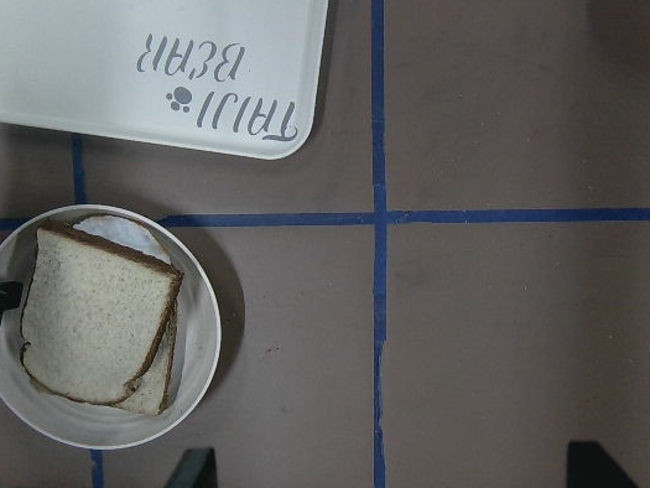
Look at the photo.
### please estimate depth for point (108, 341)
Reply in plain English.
Depth: 45.3 centimetres.

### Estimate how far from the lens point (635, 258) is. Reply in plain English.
Estimated at 45.2 centimetres.

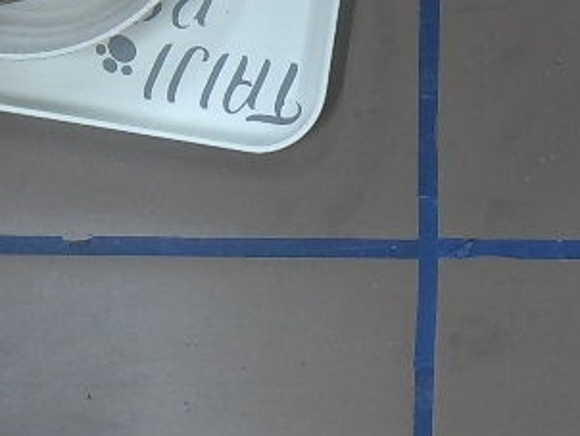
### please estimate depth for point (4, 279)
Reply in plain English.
Depth: 47.8 centimetres.

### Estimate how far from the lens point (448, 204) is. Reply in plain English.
Estimated at 45.3 centimetres.

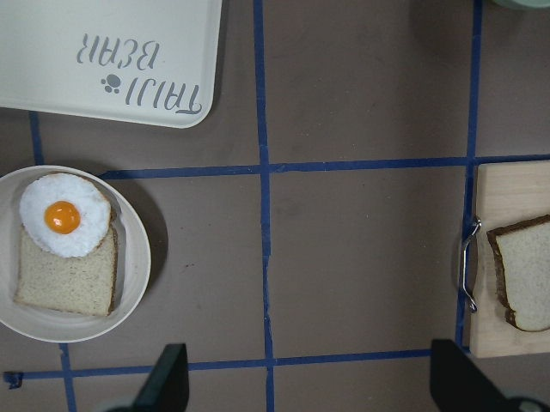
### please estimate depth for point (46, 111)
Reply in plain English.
Depth: 41.5 centimetres.

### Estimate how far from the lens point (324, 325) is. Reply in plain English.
Estimated at 48.5 centimetres.

